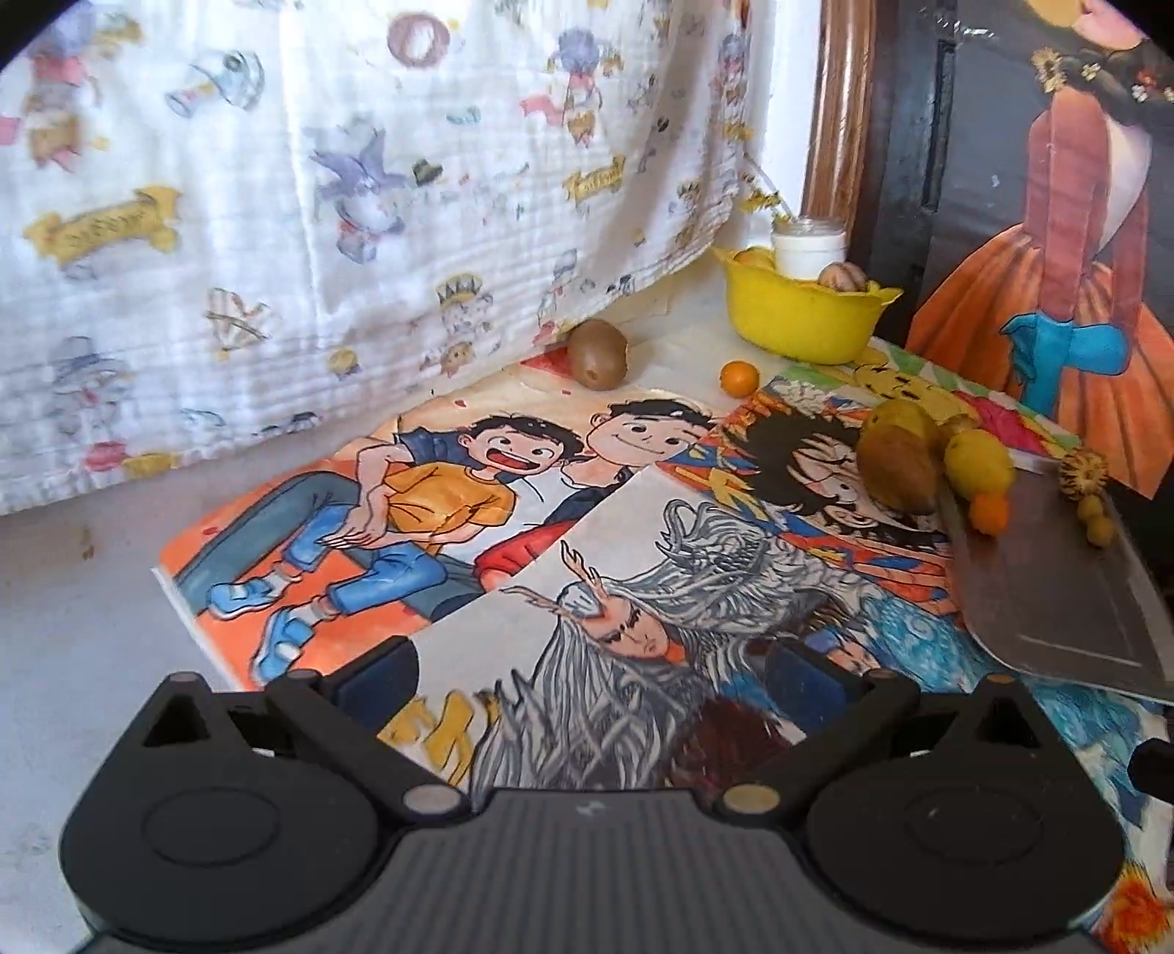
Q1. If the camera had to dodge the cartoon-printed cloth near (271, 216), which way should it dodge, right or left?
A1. Right

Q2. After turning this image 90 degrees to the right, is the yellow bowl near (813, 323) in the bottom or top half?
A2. Bottom

